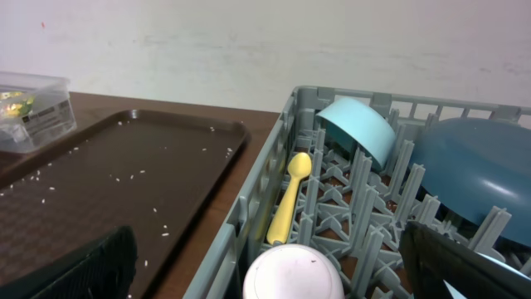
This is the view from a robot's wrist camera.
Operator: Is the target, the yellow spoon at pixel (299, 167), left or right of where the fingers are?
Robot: Right for the yellow spoon at pixel (299, 167).
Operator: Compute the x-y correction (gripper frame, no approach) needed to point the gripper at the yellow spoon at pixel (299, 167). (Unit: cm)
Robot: The in-plane displacement from the gripper axis to the yellow spoon at pixel (299, 167) amounts to 5.0 cm to the right and 11.0 cm down.
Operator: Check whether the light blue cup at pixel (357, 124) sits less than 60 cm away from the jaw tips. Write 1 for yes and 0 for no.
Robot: 1
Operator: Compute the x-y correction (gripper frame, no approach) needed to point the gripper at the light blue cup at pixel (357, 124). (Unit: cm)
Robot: You'd move 11.6 cm to the right and 4.2 cm down.
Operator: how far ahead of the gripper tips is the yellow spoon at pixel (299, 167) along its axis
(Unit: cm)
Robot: About 26.1 cm, forward only.
